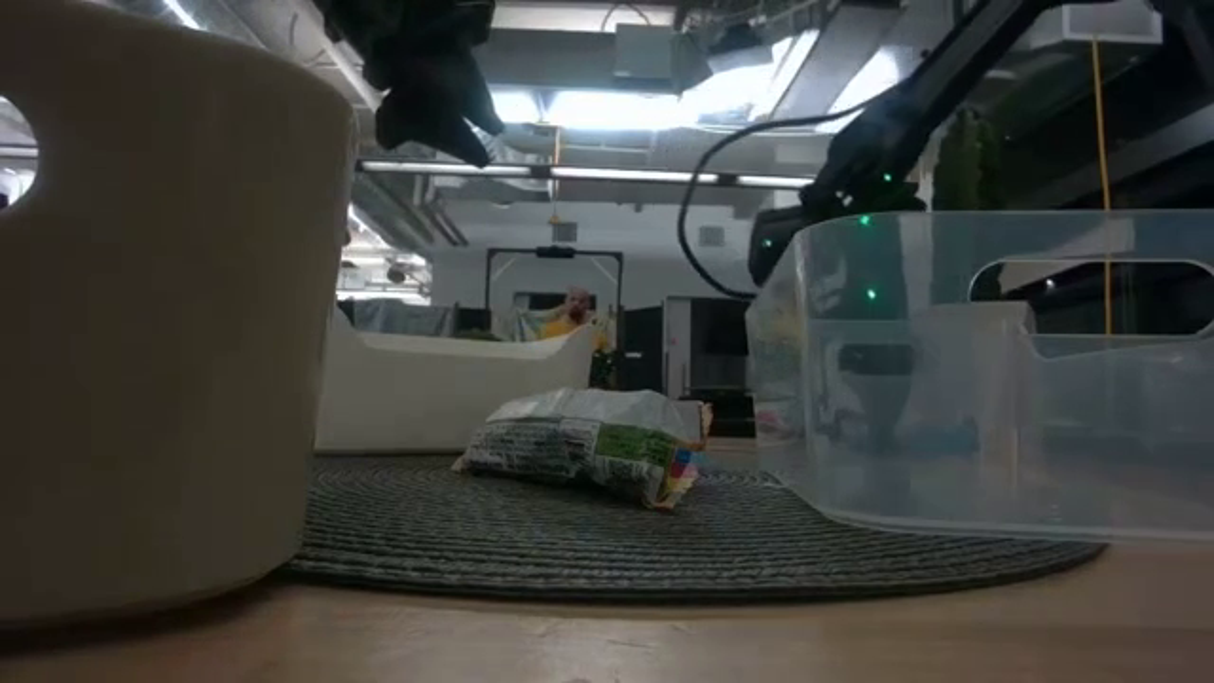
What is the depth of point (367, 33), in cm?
41.0
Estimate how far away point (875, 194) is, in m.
0.552
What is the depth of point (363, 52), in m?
0.429
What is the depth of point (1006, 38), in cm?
49.8
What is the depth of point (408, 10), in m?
0.401
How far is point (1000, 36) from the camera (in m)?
0.491
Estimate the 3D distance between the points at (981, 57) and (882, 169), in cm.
11.1
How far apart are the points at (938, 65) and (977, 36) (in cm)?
3.3
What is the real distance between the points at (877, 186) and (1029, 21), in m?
0.167
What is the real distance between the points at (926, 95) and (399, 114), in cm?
42.7
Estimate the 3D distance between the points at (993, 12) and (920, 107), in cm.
8.4
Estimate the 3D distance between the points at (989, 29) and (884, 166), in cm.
12.7
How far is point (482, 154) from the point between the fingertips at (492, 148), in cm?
2.1
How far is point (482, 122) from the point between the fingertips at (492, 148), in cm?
2.9
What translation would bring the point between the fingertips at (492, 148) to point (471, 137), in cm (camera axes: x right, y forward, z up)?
-1.9, 2.0, 1.5
